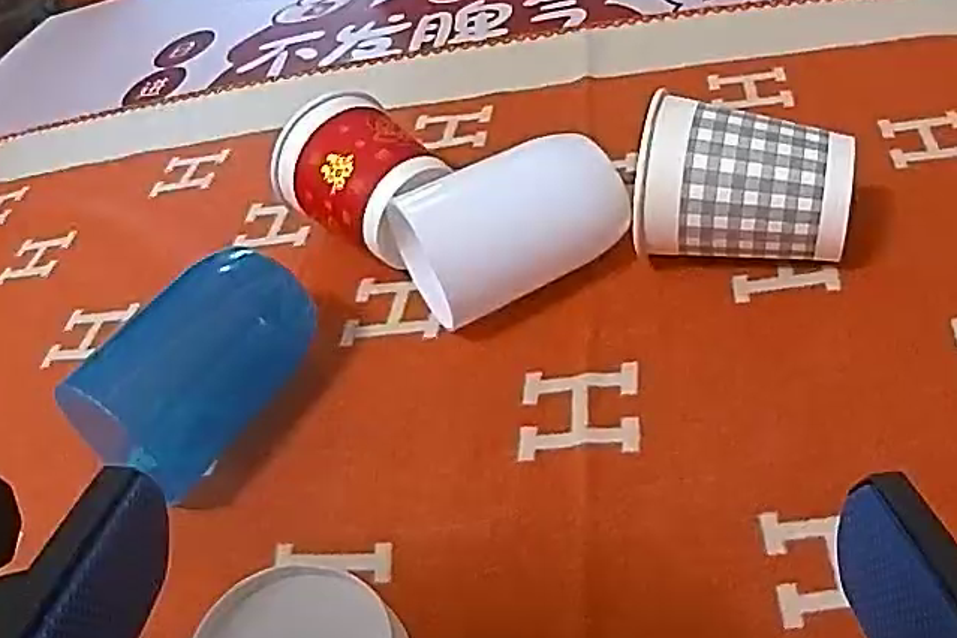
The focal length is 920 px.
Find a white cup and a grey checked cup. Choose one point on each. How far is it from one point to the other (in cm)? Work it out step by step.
White cup: pixel (509, 226), depth ≈ 37.9 cm
Grey checked cup: pixel (749, 181), depth ≈ 35.8 cm
Gap in the image plane ≈ 9.7 cm
Depth gap = 37.9 − 35.8 = 2.1 cm
Straight-line distance = √(gap in the image plane² + depth gap²) = √(9.7² + 2.1²) = 9.9 cm
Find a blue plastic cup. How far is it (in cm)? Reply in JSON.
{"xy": [195, 376], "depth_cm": 34.5}
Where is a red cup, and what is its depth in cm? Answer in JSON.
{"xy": [348, 174], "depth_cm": 42.4}
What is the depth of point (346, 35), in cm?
69.5
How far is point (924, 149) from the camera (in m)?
0.432
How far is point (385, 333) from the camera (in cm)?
41.3
